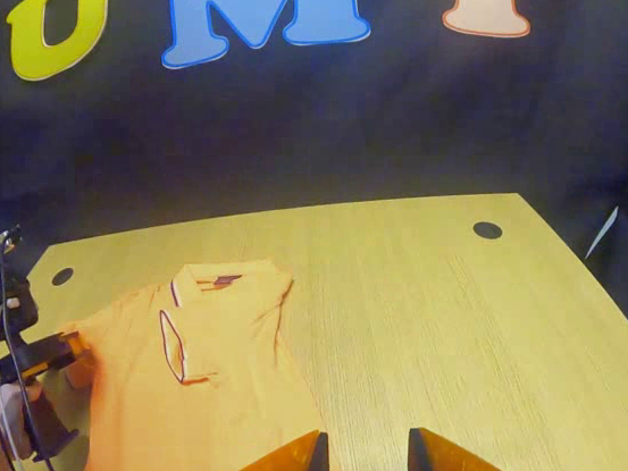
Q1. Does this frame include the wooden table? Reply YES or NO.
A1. YES

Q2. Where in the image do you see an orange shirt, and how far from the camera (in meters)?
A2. (173, 410), 0.345 m

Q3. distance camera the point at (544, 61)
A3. 0.526 m

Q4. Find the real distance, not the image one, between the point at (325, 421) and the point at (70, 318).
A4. 0.476 m

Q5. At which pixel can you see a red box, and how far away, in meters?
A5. red box not visible

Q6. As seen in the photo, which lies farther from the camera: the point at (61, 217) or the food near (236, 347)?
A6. food not visible

